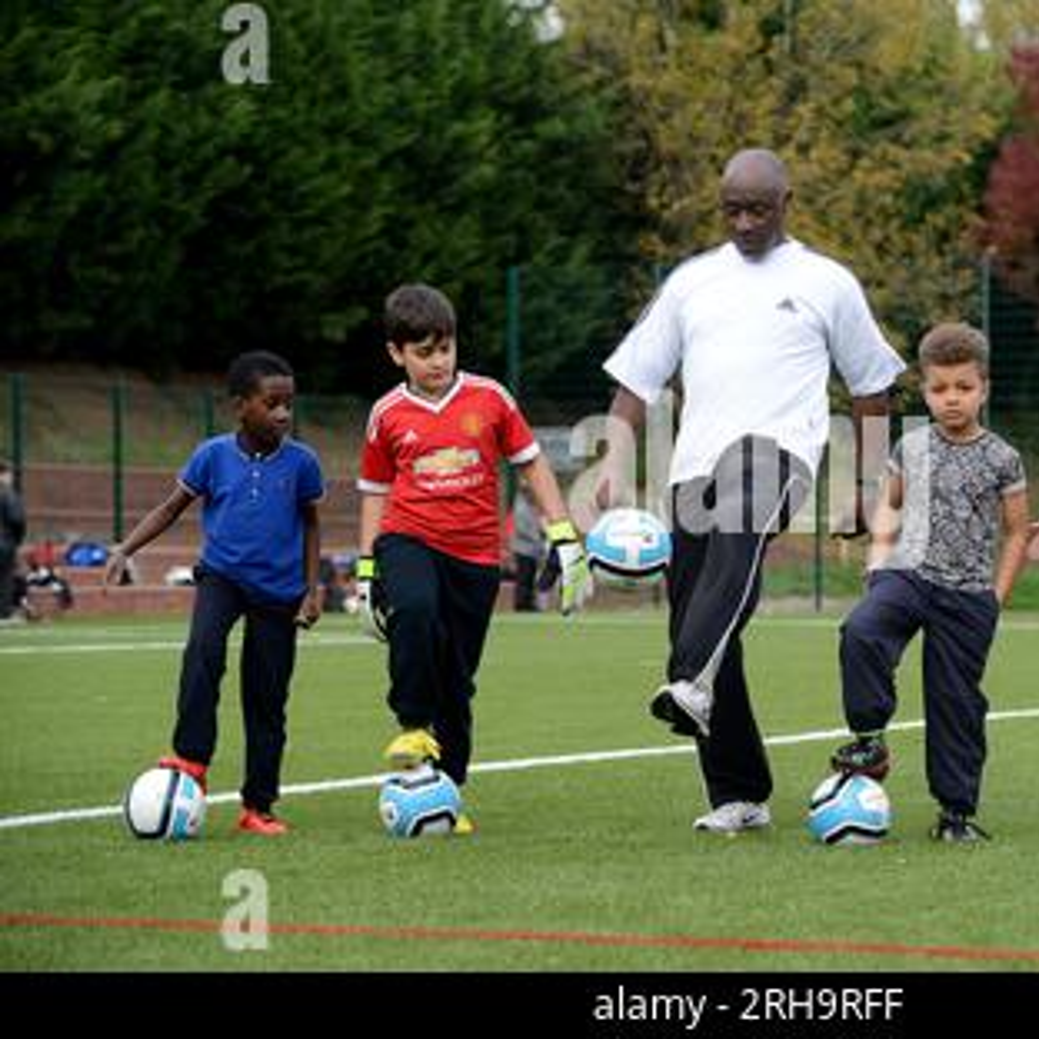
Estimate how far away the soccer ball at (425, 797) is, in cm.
1047.7
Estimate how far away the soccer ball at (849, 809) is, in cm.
1025.8
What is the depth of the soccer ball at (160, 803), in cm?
1037.5
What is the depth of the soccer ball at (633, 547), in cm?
1110.9
